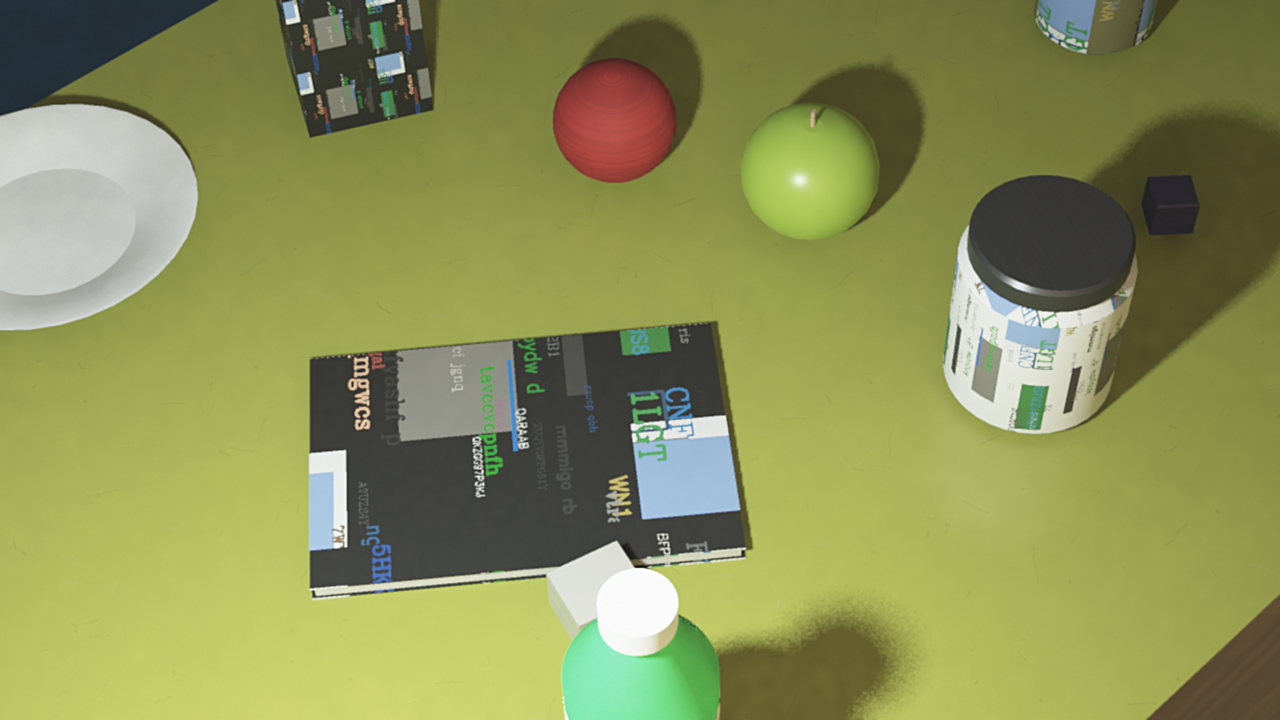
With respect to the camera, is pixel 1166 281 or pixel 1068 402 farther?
pixel 1166 281

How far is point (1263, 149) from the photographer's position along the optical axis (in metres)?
1.162

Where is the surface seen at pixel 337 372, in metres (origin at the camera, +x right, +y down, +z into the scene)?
(-0.152, 0.006, 1.066)

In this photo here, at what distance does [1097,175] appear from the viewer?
1.153 meters

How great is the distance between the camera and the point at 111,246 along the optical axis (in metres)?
1.131

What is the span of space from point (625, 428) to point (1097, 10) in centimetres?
37.4

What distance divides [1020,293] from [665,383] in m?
0.189

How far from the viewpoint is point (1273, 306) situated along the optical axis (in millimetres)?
1091

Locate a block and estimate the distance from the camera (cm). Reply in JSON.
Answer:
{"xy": [1170, 205], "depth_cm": 110.6}

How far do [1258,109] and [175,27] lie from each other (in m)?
0.623

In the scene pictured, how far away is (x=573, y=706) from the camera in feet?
2.685

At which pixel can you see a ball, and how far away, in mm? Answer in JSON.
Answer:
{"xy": [614, 120], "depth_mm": 1107}

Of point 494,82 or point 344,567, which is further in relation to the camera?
point 494,82

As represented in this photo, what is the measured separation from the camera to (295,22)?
1119 millimetres

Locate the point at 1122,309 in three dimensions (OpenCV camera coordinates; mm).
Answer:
(224, -23, 987)

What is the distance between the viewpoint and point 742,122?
3.887 feet

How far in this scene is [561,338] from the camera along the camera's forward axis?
1.077 meters

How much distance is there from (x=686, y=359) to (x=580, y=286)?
0.263 ft

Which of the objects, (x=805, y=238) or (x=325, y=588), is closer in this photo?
(x=325, y=588)
